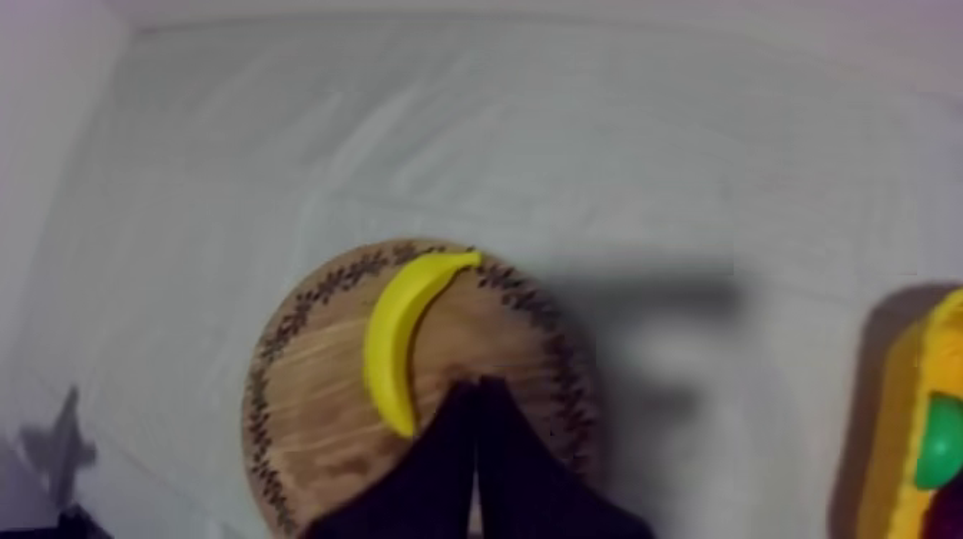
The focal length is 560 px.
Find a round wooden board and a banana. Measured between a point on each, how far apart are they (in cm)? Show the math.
Round wooden board: pixel (323, 447), depth ≈ 42.5 cm
Banana: pixel (426, 275), depth ≈ 40.5 cm
Difference across the image ≈ 16.8 cm
Depth difference = 42.5 − 40.5 = 2.0 cm
Straight-line distance = √(difference across the image² + depth difference²) = √(16.8² + 2.0²) = 16.9 cm
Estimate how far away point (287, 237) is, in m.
0.487
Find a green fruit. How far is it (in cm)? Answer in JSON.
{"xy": [940, 452], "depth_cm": 26.3}
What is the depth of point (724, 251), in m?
0.388
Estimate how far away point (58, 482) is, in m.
0.503
